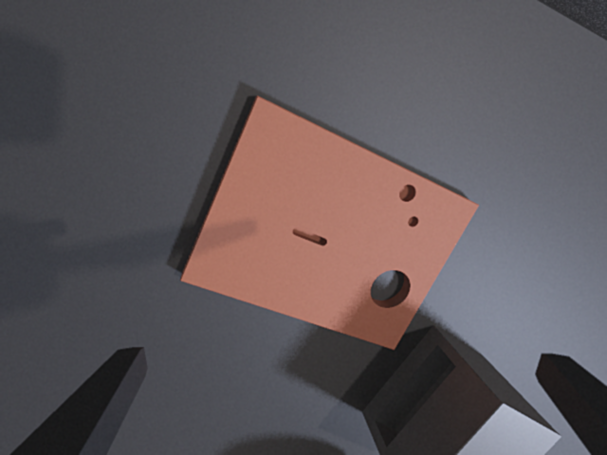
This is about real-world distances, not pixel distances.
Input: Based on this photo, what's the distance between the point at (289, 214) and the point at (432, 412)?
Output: approximately 13.5 centimetres
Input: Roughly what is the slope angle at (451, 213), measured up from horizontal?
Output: approximately 0°
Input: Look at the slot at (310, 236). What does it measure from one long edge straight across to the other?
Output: approximately 0.5 centimetres
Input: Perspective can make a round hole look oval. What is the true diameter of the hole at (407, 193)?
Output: approximately 1.0 centimetres
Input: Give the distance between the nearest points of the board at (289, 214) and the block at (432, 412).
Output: approximately 1.9 centimetres
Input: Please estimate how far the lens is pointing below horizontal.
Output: approximately 69°
